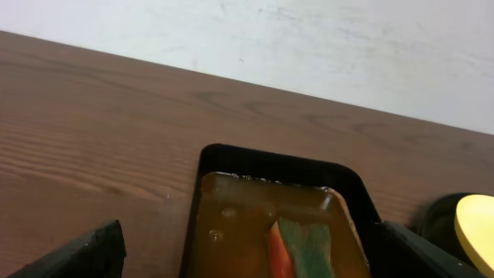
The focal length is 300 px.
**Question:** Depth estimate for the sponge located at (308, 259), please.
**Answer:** about 24.8 cm

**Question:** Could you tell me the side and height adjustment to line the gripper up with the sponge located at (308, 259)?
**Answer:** right by 4.9 cm, down by 13.3 cm

